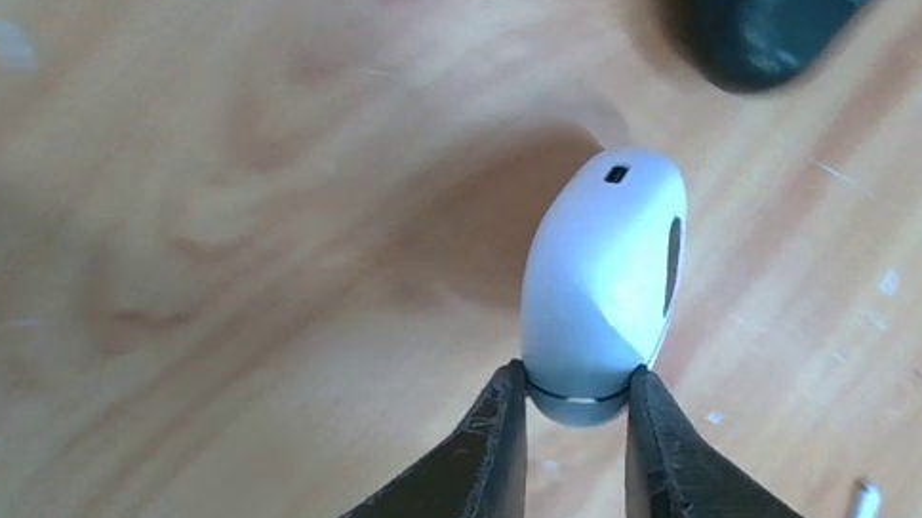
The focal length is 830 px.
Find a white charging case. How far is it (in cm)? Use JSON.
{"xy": [608, 242], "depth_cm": 13.3}
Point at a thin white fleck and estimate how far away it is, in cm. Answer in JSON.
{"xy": [8, 37], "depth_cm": 11.5}
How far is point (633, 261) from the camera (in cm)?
13.5
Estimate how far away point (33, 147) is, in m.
0.12
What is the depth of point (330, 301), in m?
0.15
